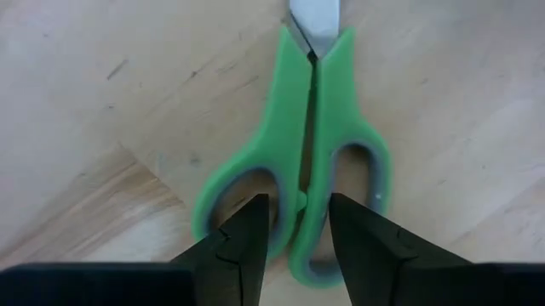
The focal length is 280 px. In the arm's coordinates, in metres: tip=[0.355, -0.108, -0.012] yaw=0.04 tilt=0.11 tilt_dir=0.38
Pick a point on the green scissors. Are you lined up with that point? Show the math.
Green scissors: at (271, 153)
Going straight down, the gripper lands at: (300, 203)
Offset right in the picture: about -0.012 m
Offset up in the picture: about 0.025 m
Picture right, in the arm's axes = (cos(yaw), sin(yaw)) = (cos(0.04), sin(0.04)) = (0.999, 0.040)
Picture up, in the arm's axes = (-sin(yaw), cos(yaw)) = (-0.040, 0.999)
Move = offset right * picture right + offset up * picture up = -0.012 * (0.999, 0.040) + 0.025 * (-0.040, 0.999) = (-0.013, 0.024) m
New position = tip + move = (0.355, -0.108) + (-0.013, 0.024) = (0.342, -0.084) m
Distance to move = sqrt((-0.013)^2 + 0.024^2) = 0.027 m
Lined up (within 0.02 m)? 0.027 >= 0.02, so no
